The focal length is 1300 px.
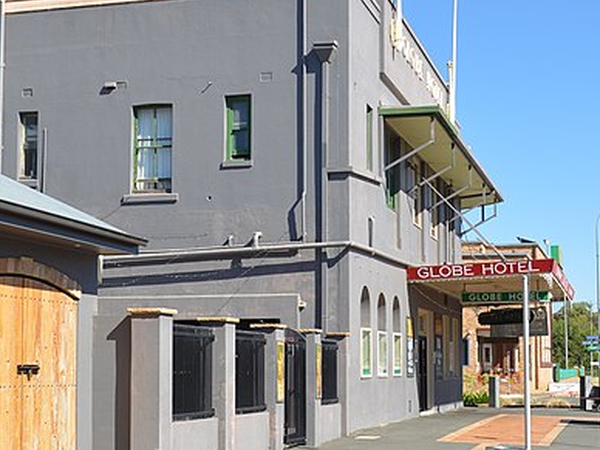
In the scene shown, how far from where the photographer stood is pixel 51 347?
15.8m

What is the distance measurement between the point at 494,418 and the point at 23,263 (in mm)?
21350

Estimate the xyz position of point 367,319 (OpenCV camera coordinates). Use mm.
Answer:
(1502, 2099, 29171)

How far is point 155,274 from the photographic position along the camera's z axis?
92.5 ft

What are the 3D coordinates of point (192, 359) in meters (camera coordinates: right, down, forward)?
(-1.46, 1.82, 17.92)

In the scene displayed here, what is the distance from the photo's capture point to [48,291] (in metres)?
15.9

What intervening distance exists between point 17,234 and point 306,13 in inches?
534

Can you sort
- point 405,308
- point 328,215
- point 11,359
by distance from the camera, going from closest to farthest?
1. point 11,359
2. point 328,215
3. point 405,308

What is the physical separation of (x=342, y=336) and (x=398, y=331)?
271 inches

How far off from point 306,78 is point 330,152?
1640 millimetres

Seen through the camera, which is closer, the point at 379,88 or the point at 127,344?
the point at 127,344

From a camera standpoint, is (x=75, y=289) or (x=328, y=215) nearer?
(x=75, y=289)

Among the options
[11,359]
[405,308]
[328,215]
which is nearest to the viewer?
[11,359]

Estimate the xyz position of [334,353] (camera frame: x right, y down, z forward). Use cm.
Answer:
(69, 252, 2581)

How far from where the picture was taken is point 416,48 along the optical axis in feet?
115

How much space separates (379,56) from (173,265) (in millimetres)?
6857

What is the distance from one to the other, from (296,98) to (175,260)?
4.32 m

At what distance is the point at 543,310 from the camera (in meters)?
58.6

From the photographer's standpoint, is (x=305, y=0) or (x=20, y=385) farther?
(x=305, y=0)

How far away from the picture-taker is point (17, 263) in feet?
49.6

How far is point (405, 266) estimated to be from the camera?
32.6 meters

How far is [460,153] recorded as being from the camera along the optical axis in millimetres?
35112

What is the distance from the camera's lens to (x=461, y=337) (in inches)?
1761
